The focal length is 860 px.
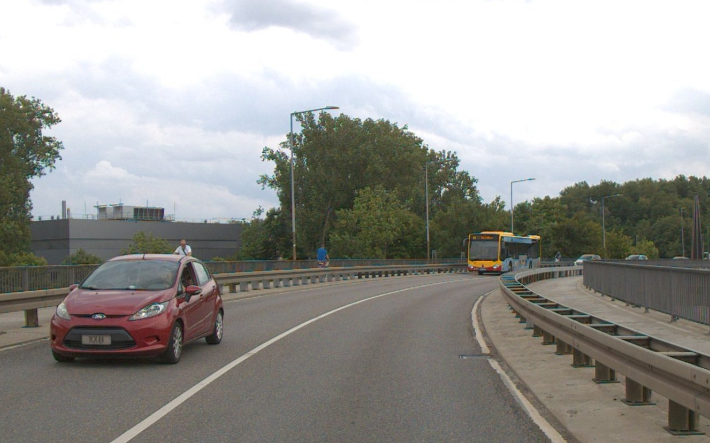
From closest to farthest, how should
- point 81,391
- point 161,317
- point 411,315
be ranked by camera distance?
point 81,391 → point 161,317 → point 411,315

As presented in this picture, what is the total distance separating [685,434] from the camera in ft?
21.5

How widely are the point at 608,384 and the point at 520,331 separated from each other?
647cm

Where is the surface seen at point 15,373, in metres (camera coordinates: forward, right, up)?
(10.44, -4.09, -1.75)

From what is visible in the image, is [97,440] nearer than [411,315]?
Yes

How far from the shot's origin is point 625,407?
25.5ft

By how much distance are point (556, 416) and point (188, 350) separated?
6080 millimetres

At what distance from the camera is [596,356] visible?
1073cm

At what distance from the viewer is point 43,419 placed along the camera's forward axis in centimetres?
752

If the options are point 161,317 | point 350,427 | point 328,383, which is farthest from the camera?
point 161,317

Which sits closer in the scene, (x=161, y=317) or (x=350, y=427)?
(x=350, y=427)

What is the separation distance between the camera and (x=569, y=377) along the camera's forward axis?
982 cm

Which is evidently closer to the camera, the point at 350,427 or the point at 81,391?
the point at 350,427

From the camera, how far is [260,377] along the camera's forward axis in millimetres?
10200

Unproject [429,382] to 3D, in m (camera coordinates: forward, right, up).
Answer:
(10.06, 0.87, -1.80)

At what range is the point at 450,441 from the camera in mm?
6941

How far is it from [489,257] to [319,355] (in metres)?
51.7

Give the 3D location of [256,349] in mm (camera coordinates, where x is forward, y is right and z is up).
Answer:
(13160, -1500, -1860)

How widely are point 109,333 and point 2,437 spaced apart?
16.5 ft

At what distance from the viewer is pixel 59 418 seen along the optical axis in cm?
762

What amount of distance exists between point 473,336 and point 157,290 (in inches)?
239

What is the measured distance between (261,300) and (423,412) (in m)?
18.4

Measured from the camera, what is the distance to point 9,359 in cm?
1175
